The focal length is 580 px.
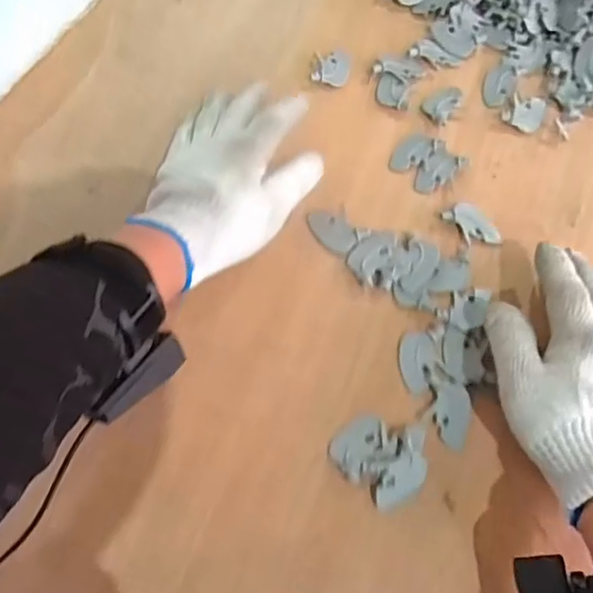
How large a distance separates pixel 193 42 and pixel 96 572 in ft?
1.419

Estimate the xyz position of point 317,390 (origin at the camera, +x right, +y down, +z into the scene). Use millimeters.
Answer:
(14, 65, 402)

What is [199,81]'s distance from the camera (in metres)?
0.505

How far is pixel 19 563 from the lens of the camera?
0.337 m

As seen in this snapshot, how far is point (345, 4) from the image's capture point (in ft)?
1.805

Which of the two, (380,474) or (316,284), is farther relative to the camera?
(316,284)

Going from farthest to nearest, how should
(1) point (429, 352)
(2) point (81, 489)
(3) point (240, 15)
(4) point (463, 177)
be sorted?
(3) point (240, 15) → (4) point (463, 177) → (1) point (429, 352) → (2) point (81, 489)

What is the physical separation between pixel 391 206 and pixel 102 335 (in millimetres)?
257

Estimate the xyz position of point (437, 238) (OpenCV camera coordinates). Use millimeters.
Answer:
(109, -45, 449)

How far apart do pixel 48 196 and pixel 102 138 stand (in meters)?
0.068

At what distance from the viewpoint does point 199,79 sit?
50.5cm

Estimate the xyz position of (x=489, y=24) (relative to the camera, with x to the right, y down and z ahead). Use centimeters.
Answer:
(17.8, -25.0, 53.3)

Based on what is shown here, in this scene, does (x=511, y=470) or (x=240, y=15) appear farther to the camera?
(x=240, y=15)

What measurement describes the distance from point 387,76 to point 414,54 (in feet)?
0.115

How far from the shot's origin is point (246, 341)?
41.1 cm

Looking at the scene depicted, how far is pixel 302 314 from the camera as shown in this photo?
425 mm

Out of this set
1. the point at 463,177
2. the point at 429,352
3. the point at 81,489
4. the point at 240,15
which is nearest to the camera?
the point at 81,489

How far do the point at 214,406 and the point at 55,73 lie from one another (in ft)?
1.065

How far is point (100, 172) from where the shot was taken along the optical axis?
460mm

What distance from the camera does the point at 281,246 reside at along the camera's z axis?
0.444 meters

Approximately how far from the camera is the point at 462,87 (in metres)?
0.508

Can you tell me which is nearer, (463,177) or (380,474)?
(380,474)

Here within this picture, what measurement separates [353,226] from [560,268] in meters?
0.149
